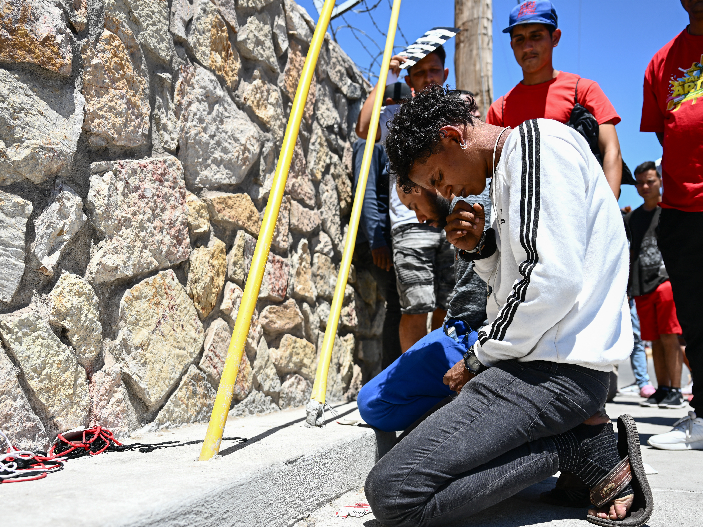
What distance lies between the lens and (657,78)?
2680mm

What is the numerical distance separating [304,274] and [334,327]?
0.61 meters

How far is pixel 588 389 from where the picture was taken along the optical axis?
1555mm

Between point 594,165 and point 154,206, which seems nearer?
point 594,165

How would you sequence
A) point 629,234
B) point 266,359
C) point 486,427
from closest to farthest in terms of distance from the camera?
point 486,427, point 266,359, point 629,234

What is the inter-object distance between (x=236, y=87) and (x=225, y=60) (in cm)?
12

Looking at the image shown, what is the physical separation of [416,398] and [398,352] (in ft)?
5.31

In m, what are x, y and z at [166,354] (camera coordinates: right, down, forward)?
(-0.64, 0.32, 2.08)

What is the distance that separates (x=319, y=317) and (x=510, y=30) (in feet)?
5.63

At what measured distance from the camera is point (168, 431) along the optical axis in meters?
2.04

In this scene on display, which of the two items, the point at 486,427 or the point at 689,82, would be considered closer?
the point at 486,427

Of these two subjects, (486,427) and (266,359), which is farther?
(266,359)

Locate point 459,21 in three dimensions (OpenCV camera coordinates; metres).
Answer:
(0.84, -1.88, 4.63)

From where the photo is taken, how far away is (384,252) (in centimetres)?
340

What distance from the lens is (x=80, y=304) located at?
70.1 inches

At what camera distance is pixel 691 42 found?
2.57 metres

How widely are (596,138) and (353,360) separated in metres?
1.74

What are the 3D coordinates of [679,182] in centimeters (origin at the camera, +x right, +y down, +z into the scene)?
(140, -35, 252)

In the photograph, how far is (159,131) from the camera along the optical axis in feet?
7.03

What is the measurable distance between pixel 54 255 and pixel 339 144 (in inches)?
84.7

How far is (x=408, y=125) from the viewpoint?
1775mm

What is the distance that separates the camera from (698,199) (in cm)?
242

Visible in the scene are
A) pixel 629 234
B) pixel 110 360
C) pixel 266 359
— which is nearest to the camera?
pixel 110 360
